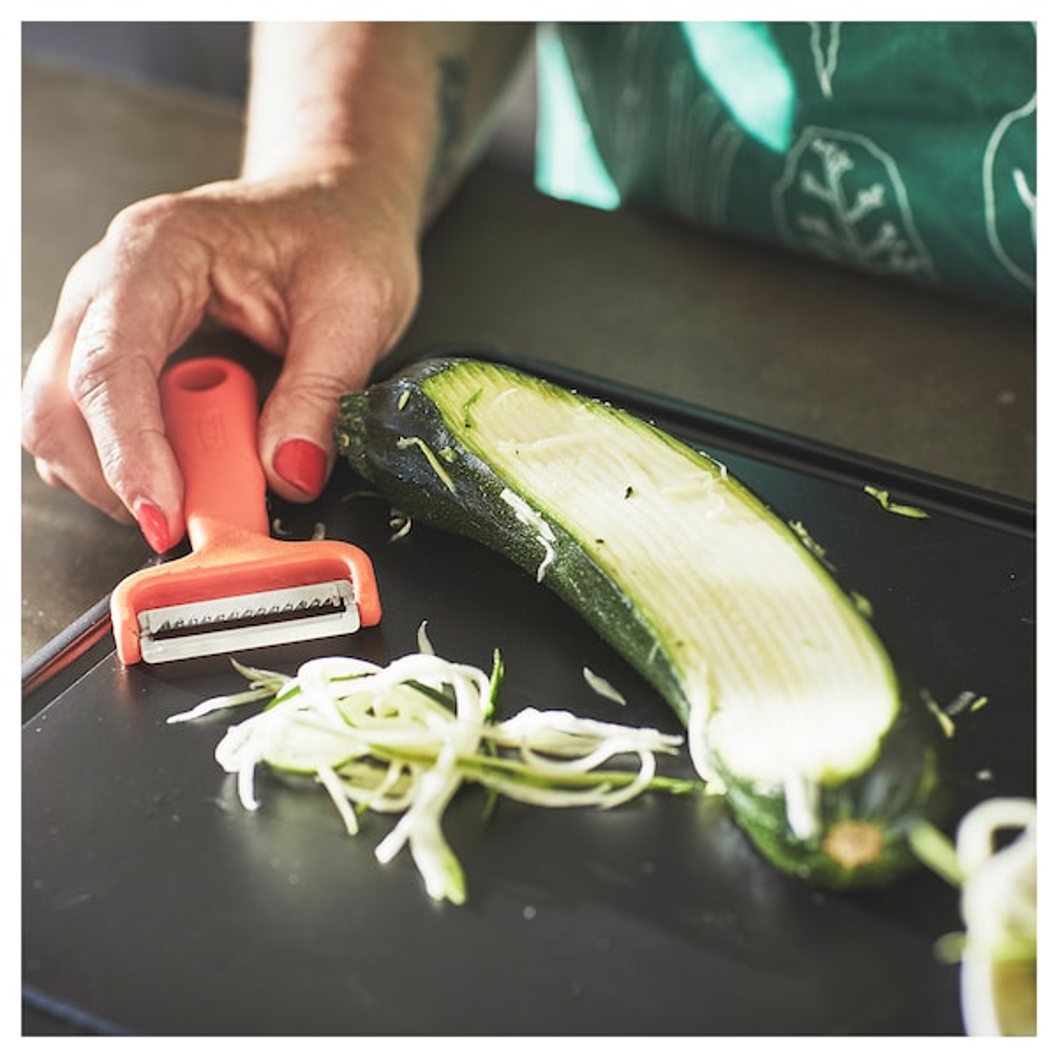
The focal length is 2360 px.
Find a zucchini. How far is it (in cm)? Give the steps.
Position in the image: (676, 602)
Endpoints: (406, 369), (935, 819)
Size in the image = sqrt((935 - 406)^2 + (819 - 369)^2) = 695 px
Physical size ≈ 17.6 cm
Distance = focal length * physical size / size in the image = 2360 * 17.6 / 695 = 59.8 cm
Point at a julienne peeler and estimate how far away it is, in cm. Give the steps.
Position in the image: (235, 543)
Endpoints: (196, 360), (253, 646)
Size in the image = sqrt((253 - 196)^2 + (646 - 360)^2) = 292 px
Physical size ≈ 7.8 cm
Distance = focal length * physical size / size in the image = 2360 * 7.8 / 292 = 63.0 cm
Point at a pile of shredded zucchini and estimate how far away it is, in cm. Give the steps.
Position in the image: (429, 746)
Endpoints: (170, 720), (693, 783)
Size in the image = sqrt((693 - 170)^2 + (783 - 720)^2) = 527 px
Physical size ≈ 13.1 cm
Distance = focal length * physical size / size in the image = 2360 * 13.1 / 527 = 58.7 cm
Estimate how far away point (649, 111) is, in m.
0.847
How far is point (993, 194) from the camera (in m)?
0.766
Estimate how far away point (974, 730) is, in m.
0.594
